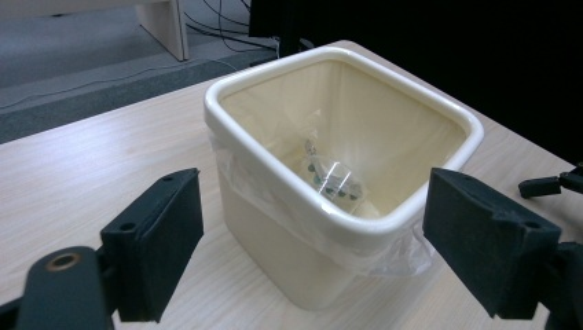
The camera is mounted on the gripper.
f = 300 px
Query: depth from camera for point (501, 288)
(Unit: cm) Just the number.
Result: 7
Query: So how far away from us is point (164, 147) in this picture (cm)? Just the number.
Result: 36
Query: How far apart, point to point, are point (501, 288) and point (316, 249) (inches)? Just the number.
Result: 5
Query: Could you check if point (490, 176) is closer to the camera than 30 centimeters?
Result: No.
